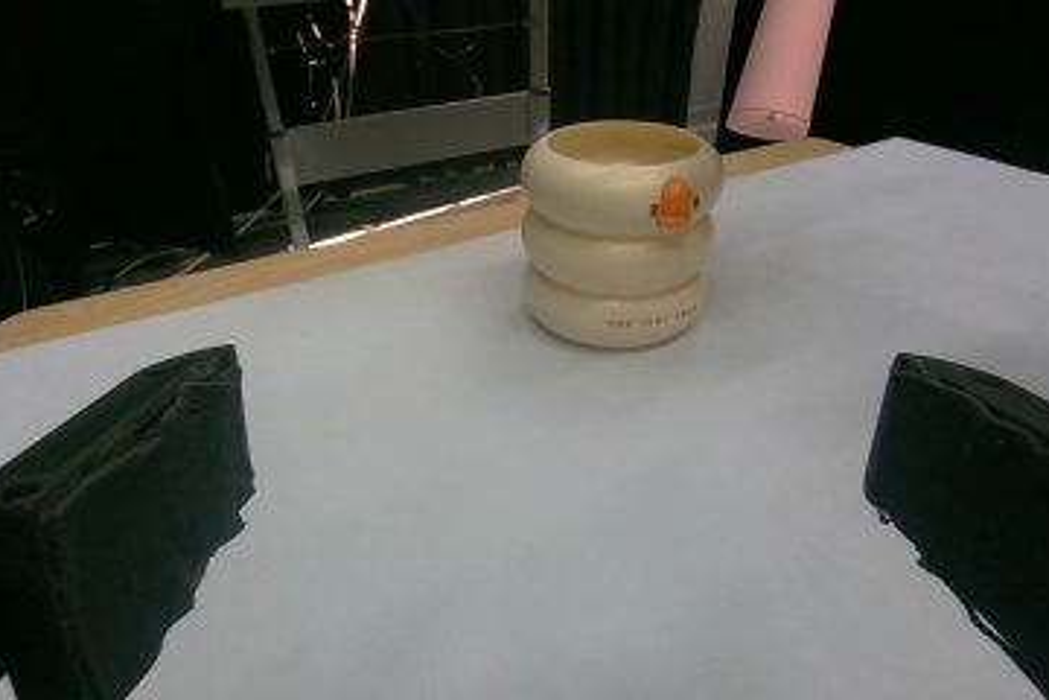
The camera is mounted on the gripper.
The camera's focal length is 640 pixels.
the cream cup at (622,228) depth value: 11.7 inches
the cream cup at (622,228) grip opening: 3.8 inches
